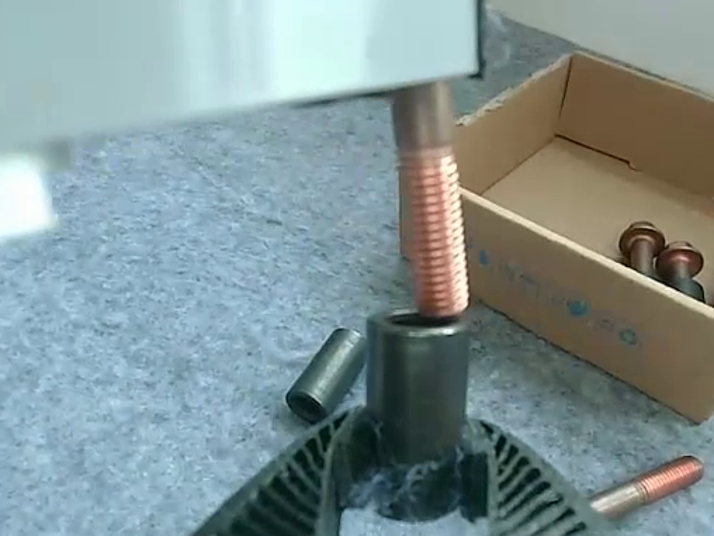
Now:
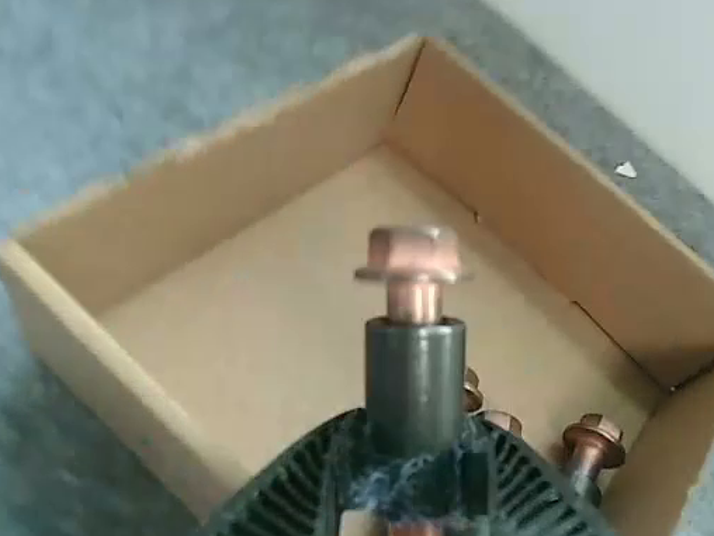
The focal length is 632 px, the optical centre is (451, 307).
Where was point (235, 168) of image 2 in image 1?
[484, 139]
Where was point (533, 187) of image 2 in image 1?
[664, 124]
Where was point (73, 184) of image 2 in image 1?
[388, 186]
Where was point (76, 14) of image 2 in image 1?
[357, 113]
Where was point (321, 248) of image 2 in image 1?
[534, 193]
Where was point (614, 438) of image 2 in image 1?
out of view
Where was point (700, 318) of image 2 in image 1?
out of view
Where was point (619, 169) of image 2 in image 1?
out of view
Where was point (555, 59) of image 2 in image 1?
[658, 74]
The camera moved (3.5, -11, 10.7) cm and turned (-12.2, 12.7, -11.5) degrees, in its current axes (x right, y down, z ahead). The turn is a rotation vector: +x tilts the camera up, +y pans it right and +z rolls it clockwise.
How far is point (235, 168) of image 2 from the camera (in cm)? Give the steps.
In image 1: (484, 139)
Lens distortion: small
With the camera's turn undone = (484, 139) rotated by (12.2, -12.7, 11.5) degrees = (391, -21)
Disparity in y = -21 - 168 = -189 px
Pixels from centre = -21 - 307 = -328 px
Depth = (focal length * move down - pixels from centre * move ahead) / disparity = (632 * (-11) - (-328) * 10.7) / (-189) = (-6952 - (-3509.6)) / (-189) = -3442.4 / (-189) = 18.2 cm
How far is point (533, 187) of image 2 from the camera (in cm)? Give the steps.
In image 1: (664, 124)
Lens distortion: small
With the camera's turn undone = (664, 124) rotated by (12.2, -12.7, 11.5) degrees = (574, 17)
Disparity in y = 17 - 187 = -170 px
Pixels from centre = 17 - 307 = -290 px
Depth = (focal length * move down - pixels from centre * move ahead) / disparity = (632 * (-11) - (-290) * 10.7) / (-170) = (-6952 - (-3103)) / (-170) = -3849 / (-170) = 22.6 cm
